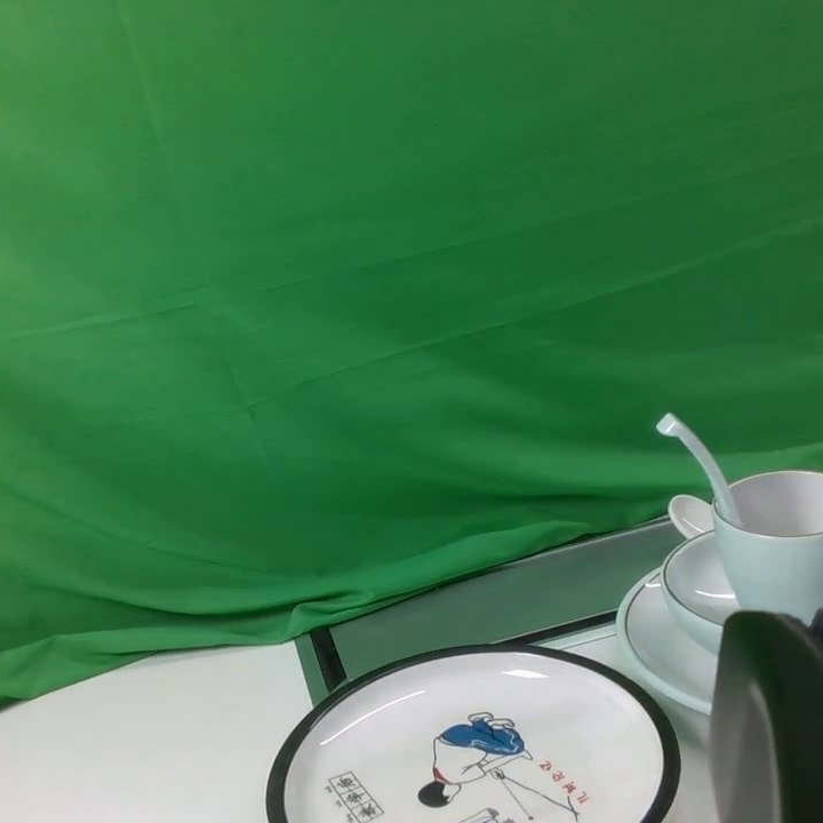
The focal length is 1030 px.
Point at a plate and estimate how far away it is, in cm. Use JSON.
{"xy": [482, 733], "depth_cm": 52.3}
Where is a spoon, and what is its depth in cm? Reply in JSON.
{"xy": [717, 476], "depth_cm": 51.8}
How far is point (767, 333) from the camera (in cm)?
71.9
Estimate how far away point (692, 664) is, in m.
0.54
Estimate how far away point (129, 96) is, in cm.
58.7
